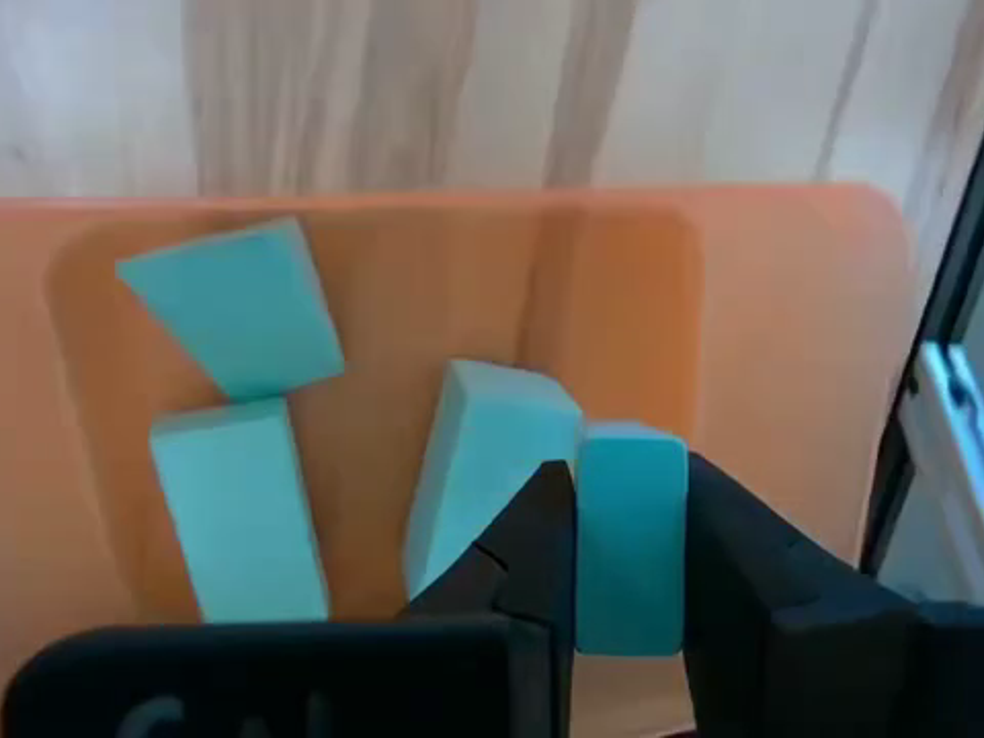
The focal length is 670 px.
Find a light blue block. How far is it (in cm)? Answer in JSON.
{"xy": [628, 538], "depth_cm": 8.4}
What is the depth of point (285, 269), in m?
0.146
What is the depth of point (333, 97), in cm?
15.7
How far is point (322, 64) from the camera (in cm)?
15.4
